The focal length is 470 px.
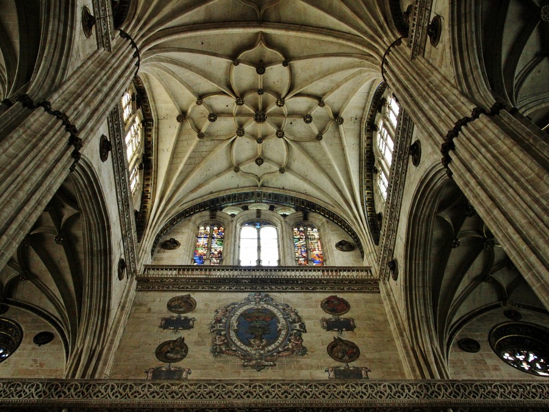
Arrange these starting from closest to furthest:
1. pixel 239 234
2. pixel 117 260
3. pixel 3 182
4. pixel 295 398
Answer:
pixel 3 182 < pixel 295 398 < pixel 117 260 < pixel 239 234

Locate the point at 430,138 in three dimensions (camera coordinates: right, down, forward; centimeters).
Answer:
(312, -136, 956)

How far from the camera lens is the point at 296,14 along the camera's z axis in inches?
628

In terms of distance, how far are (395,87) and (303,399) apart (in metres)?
7.54

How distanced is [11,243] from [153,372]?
6.19 metres

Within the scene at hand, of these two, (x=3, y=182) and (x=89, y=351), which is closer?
(x=3, y=182)

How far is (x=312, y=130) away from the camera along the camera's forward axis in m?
19.5

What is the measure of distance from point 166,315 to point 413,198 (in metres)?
7.44

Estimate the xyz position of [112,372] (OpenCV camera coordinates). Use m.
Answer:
(-3.93, 4.04, 11.46)

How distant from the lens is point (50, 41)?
9.21 meters

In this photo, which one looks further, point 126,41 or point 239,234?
point 239,234

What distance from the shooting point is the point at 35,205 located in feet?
23.2

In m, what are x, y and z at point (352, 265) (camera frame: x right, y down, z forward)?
(2.78, 2.10, 16.84)

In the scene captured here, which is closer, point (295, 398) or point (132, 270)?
point (295, 398)

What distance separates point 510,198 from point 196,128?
1404 cm

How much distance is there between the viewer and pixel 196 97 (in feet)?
59.5

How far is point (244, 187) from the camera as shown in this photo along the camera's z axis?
20.5m

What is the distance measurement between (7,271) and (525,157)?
43.5ft

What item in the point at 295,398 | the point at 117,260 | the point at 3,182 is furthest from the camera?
the point at 117,260

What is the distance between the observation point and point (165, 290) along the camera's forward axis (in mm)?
14255

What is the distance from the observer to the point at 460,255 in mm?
13709

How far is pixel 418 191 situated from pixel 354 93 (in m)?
7.08

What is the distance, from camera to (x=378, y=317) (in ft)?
44.8
